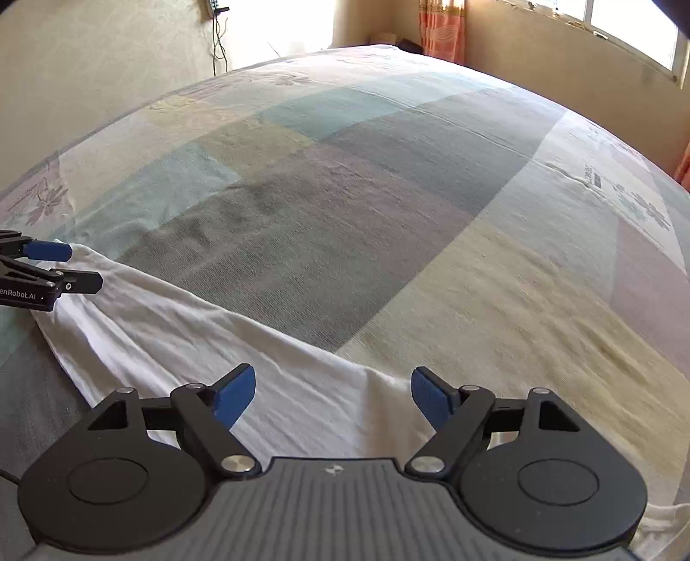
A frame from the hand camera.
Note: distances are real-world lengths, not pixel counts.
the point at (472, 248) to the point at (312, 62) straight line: 0.79 m
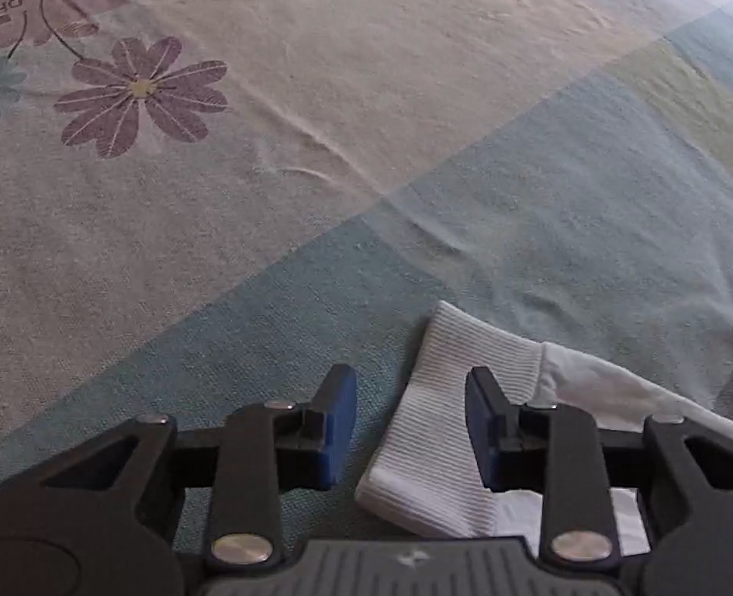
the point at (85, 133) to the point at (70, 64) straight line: 0.07 m
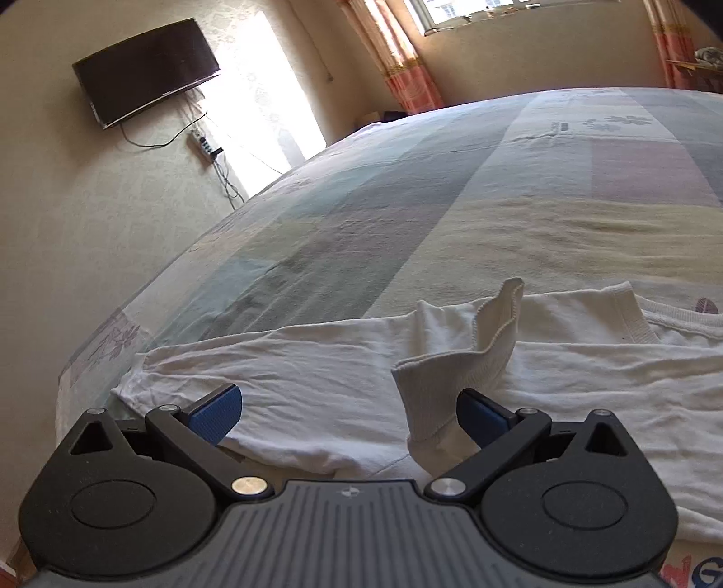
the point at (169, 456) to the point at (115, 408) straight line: 0.45 m
